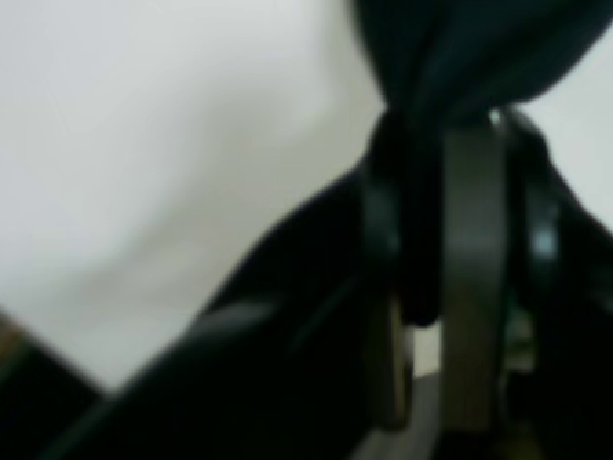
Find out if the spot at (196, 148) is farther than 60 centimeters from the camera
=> No.
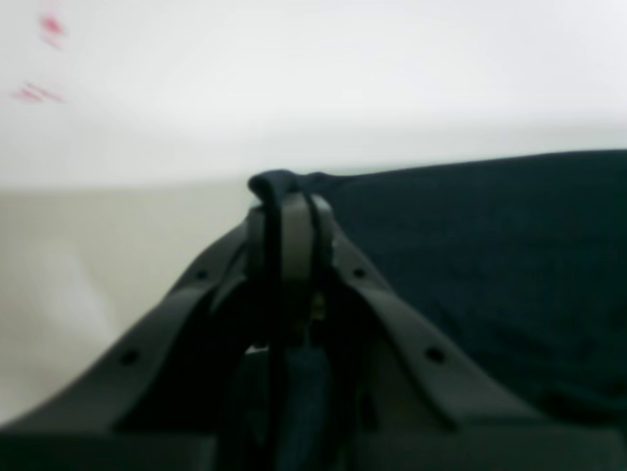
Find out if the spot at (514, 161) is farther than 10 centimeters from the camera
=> Yes.
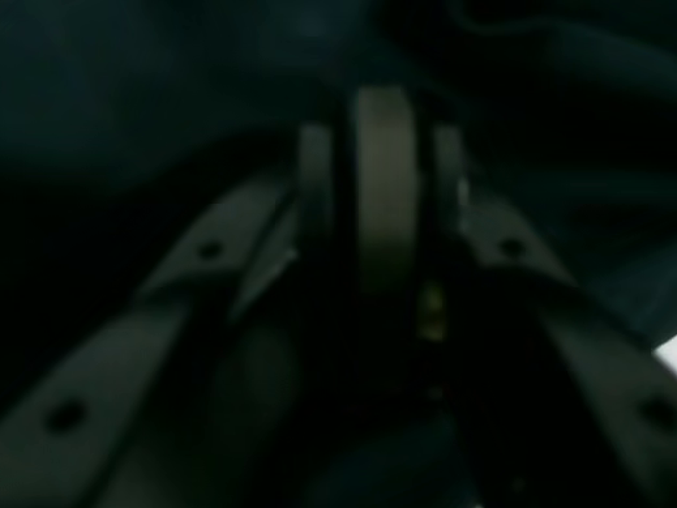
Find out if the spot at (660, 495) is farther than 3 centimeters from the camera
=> Yes.
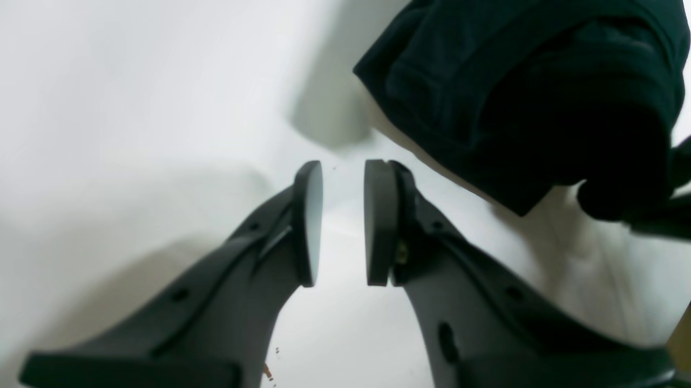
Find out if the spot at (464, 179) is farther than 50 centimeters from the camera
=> No.
